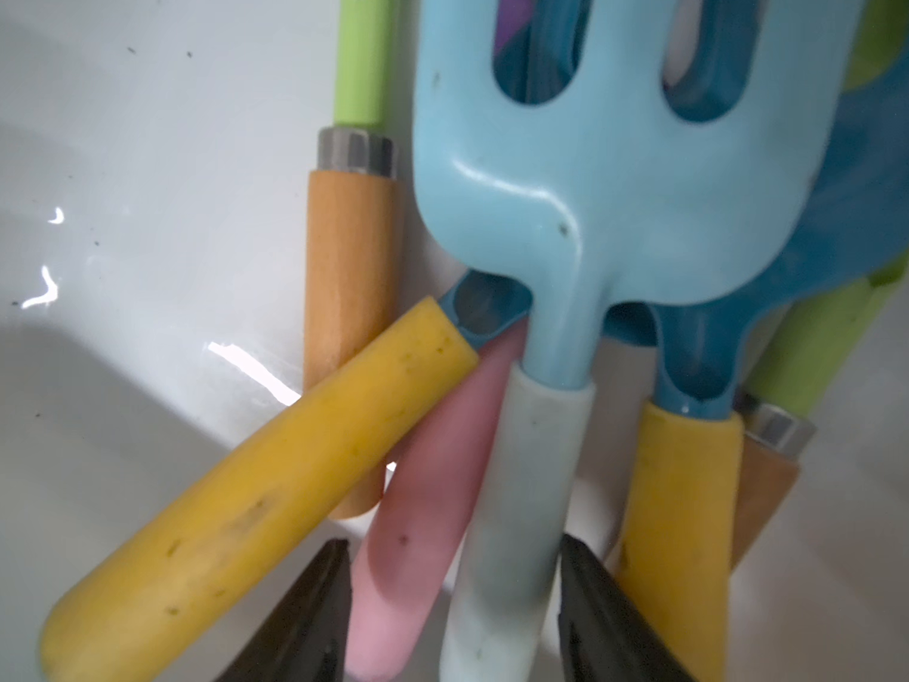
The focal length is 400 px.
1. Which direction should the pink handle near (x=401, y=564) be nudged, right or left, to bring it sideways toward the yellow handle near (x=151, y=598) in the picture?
left
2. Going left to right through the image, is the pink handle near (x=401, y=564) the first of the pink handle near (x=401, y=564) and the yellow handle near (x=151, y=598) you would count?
no
